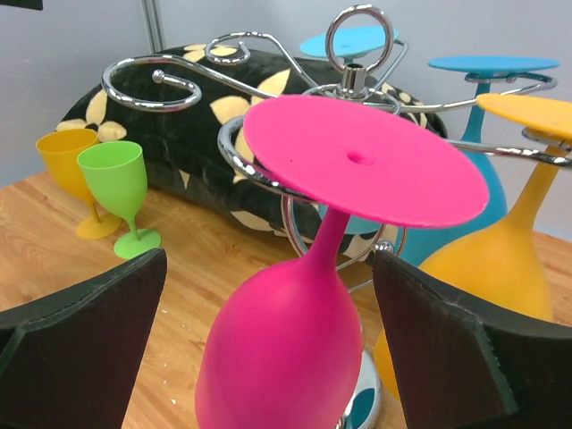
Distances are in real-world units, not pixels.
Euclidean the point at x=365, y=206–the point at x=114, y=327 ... 83 mm
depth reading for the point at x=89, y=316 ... 92 mm
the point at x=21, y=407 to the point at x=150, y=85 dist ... 605 mm
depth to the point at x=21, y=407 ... 70 mm
